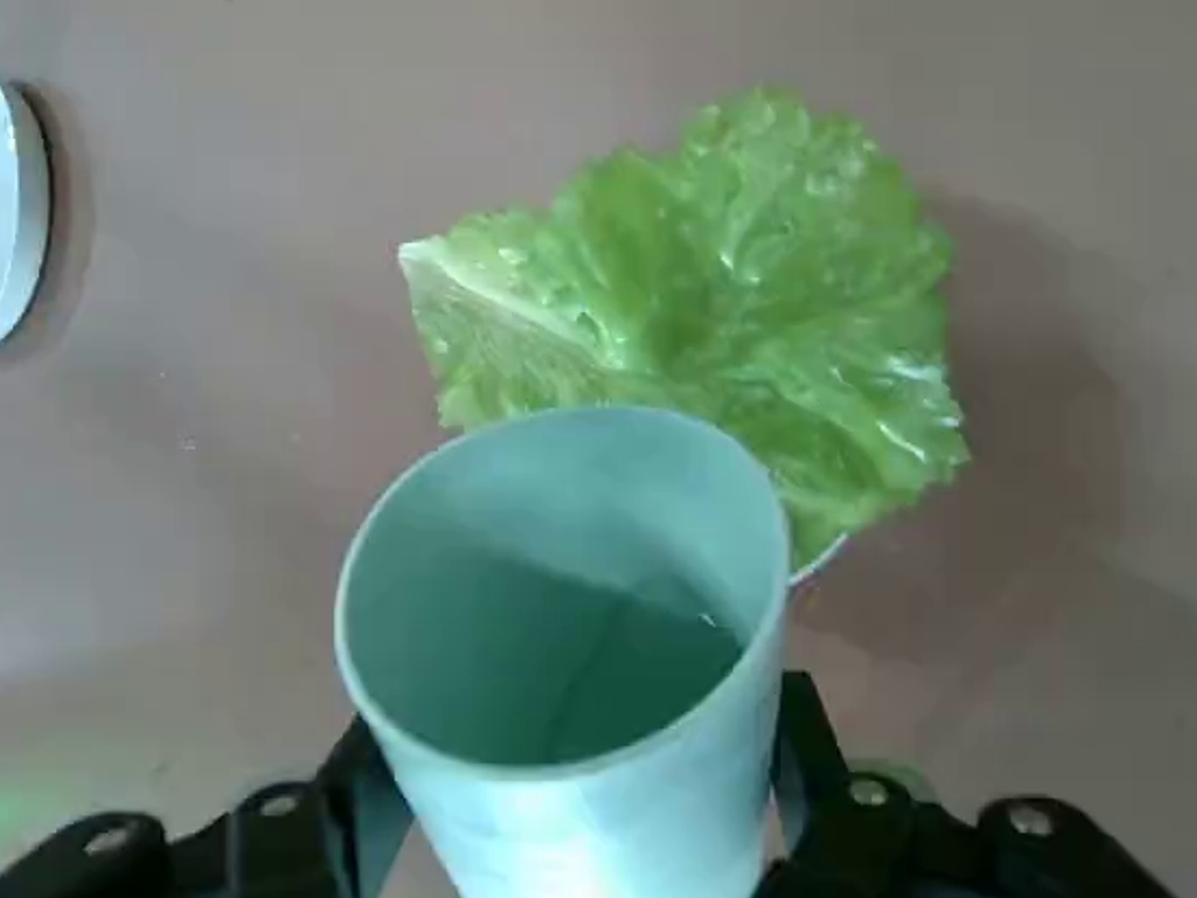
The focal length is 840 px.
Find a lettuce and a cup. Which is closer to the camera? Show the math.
Lettuce: pixel (740, 278), depth ≈ 20.5 cm
Cup: pixel (562, 593), depth ≈ 16.2 cm
Depths: 16.2 < 20.5
Closer to the camera: cup
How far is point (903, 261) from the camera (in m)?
0.182
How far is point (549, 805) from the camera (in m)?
0.100
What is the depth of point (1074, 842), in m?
0.092
